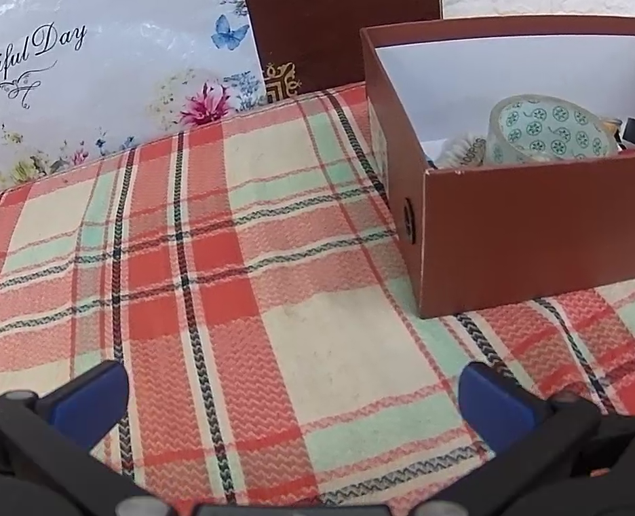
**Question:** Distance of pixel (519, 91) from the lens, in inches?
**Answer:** 14.4 inches

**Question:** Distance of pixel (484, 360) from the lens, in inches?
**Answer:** 10.1 inches

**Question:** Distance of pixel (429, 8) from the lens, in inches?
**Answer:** 18.7 inches

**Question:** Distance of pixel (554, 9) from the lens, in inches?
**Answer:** 21.0 inches

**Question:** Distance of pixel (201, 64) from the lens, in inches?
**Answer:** 17.8 inches

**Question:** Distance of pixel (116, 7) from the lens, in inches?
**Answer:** 15.4 inches

